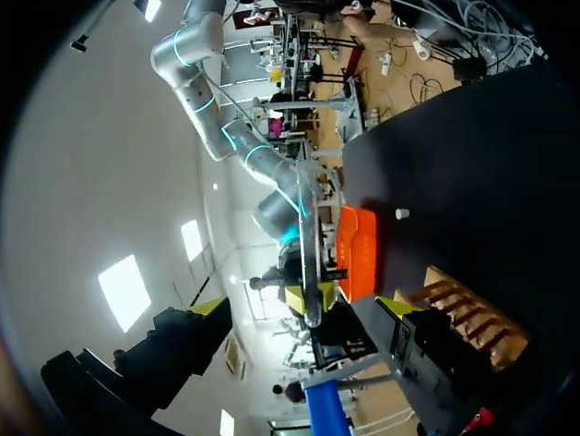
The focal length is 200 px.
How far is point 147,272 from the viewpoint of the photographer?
1740 millimetres

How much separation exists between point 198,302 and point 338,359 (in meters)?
2.527

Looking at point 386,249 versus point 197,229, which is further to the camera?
point 197,229

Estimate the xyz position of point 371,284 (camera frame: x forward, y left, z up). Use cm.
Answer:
(54.6, -25.0, -20.3)

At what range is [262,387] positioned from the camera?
342.7cm

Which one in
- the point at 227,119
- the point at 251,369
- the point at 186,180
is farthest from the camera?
the point at 227,119

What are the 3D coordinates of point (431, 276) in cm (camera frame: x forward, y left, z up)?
(27.1, -25.0, -10.2)

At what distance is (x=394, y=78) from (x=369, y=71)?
1.620 feet

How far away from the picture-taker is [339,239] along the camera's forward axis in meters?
0.655

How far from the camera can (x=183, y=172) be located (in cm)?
298.1

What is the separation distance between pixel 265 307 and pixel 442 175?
243.22 inches

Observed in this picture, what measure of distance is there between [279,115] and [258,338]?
6.463 meters

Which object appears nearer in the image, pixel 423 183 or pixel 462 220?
pixel 462 220

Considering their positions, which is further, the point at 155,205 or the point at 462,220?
the point at 155,205

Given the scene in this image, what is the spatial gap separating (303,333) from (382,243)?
2.686 m

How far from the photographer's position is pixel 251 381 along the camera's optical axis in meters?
3.611

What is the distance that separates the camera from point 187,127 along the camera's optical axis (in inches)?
121.07

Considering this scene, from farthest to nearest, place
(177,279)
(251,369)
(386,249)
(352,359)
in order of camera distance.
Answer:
(251,369) → (177,279) → (352,359) → (386,249)

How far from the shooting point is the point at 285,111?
13.715 feet

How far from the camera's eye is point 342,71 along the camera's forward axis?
2.078 m

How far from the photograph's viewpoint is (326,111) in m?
3.241

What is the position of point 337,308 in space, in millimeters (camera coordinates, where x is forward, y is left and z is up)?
(1285, -344, -659)

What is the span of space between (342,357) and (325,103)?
8.737ft
